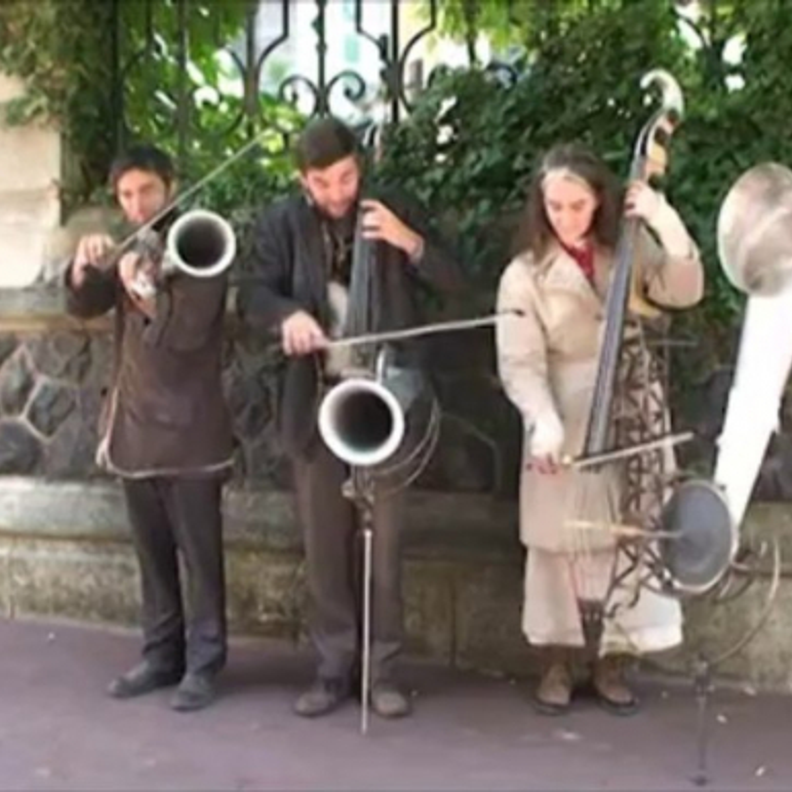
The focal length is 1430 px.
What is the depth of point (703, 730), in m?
4.098
